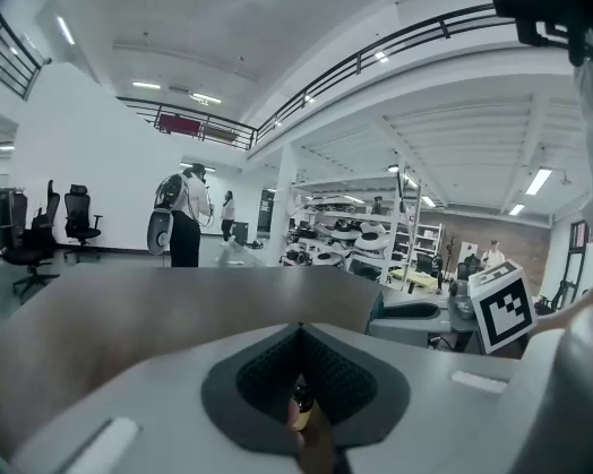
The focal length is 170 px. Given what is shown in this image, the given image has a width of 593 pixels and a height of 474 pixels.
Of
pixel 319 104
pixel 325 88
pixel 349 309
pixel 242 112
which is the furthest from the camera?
pixel 242 112

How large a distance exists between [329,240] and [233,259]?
6.975 ft

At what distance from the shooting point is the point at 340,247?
6.058ft

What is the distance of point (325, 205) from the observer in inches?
86.11

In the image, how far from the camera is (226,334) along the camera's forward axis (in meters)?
0.286

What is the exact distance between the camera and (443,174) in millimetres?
2992

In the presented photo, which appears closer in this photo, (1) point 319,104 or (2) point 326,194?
(1) point 319,104

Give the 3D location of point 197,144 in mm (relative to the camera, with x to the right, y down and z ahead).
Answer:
(-2595, -2447, 3850)

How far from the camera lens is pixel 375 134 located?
2.385 metres

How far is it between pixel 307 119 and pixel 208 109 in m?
6.560

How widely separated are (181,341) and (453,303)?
0.407 m

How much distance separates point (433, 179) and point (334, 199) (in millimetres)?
3294

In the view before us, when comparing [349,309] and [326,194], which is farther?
[326,194]

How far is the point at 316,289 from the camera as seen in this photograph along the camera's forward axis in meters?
0.596

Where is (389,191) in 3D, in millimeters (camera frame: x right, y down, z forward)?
(1189, -586, 1993)

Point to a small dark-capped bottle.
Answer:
[303, 405]

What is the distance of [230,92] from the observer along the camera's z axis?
541.9 cm

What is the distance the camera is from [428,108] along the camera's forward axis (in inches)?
56.96
